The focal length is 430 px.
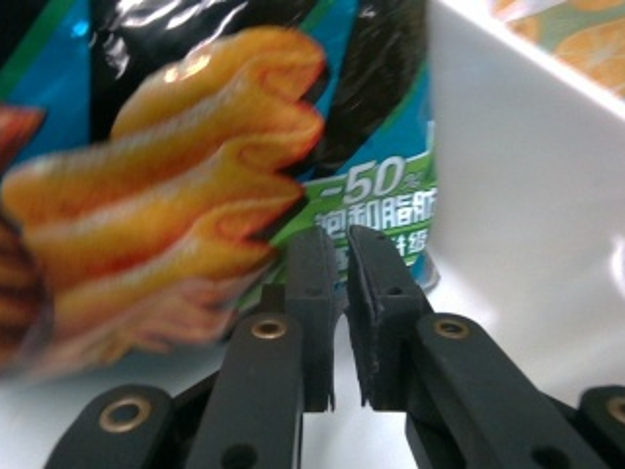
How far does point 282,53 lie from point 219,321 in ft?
0.188

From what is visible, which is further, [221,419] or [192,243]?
[192,243]

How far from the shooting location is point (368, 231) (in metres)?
0.099

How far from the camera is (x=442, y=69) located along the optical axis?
120 millimetres

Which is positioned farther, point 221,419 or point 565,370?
point 565,370

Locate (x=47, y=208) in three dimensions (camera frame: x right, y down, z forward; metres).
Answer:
(-0.057, -0.006, 0.089)

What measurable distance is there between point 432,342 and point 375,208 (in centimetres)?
3.9

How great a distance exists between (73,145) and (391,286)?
71mm

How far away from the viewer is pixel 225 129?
0.310 feet

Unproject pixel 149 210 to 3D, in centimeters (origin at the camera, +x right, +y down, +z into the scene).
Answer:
(-3.7, -0.6, 9.5)

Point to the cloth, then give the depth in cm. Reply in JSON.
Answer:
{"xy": [622, 49], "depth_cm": 16.2}

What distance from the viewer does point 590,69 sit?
0.549 ft

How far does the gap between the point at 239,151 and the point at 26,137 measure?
0.139 ft

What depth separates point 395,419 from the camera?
13.2 centimetres

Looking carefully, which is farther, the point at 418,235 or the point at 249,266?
the point at 418,235

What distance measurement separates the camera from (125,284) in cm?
9.9

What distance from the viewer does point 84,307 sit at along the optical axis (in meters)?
0.099

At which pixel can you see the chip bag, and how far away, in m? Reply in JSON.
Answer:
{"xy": [174, 176], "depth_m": 0.095}

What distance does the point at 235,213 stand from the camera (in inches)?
4.02
